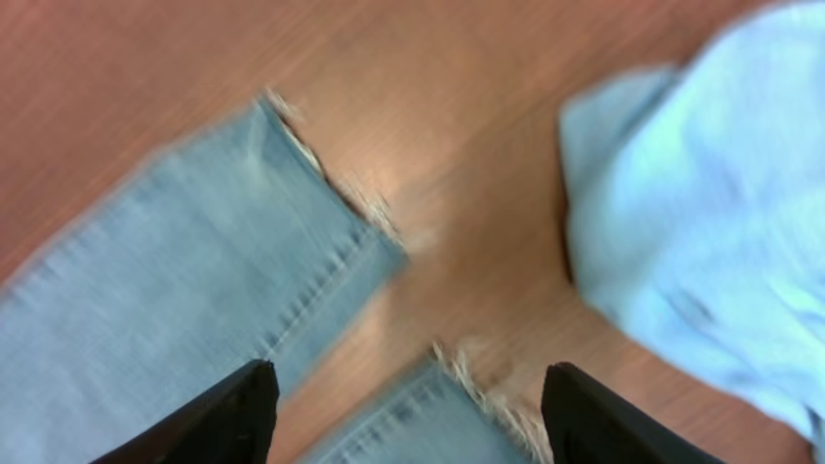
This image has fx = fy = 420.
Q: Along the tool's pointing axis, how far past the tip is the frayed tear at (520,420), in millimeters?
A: approx. 93 millimeters
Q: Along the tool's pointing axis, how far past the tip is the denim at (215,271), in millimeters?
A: approx. 134 millimeters
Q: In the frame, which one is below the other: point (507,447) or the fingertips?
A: point (507,447)
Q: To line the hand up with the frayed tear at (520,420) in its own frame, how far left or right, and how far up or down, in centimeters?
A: 6.1 centimeters right and 11.9 centimeters down
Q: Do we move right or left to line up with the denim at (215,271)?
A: left
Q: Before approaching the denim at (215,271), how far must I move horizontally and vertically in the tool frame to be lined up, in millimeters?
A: 111 millimeters left and 49 millimeters down
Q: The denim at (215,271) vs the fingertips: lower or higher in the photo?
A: higher
